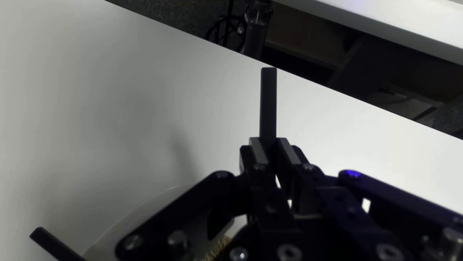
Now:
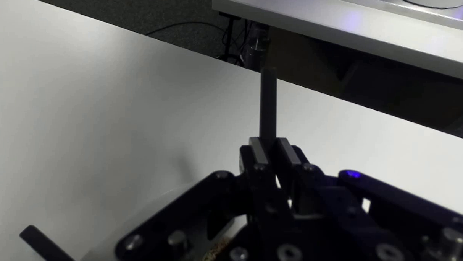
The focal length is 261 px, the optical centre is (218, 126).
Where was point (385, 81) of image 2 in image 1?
[390, 60]
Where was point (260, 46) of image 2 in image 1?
[260, 19]
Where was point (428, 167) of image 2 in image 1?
[413, 163]
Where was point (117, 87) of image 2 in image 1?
[113, 76]
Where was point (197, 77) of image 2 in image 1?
[193, 64]
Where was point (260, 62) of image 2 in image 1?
[260, 36]
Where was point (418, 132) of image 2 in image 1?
[410, 127]
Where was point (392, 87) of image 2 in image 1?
[396, 66]
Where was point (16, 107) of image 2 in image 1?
[15, 98]
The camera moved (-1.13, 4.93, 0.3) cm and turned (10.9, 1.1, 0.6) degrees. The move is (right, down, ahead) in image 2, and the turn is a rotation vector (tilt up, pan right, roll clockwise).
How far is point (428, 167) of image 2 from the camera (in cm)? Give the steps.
In image 1: (413, 163)
Lens distortion: small
Corrected for the turn = (413, 163) rotated by (-10.9, -1.1, -0.6) degrees = (415, 213)
Parallax in y = 213 - 167 = 46 px
Pixels from centre = 213 - 126 = 87 px
Depth = (focal length · move down - pixels from centre · move ahead) / parallax = (261 · 4.93 - 87 · 0.3) / 46 = (1286.73 - 26.1) / 46 = 1260.63 / 46 = 27.4 cm
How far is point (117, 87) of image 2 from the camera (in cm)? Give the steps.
In image 1: (113, 76)
Lens distortion: small
Corrected for the turn = (113, 76) rotated by (-10.9, -1.1, -0.6) degrees = (109, 127)
Parallax in y = 127 - 87 = 40 px
Pixels from centre = 127 - 126 = 1 px
Depth = (focal length · move down - pixels from centre · move ahead) / parallax = (261 · 4.93 - 1 · 0.3) / 40 = (1286.73 - 0.3) / 40 = 1286.43 / 40 = 32.2 cm
